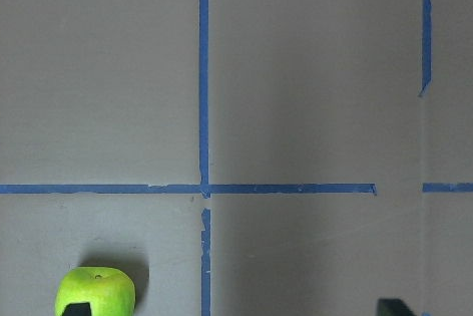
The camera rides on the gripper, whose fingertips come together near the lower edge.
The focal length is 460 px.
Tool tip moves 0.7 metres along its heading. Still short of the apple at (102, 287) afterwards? no
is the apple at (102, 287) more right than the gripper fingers no
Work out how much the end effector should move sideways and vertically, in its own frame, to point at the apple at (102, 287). 0.105 metres left, 0.114 metres down
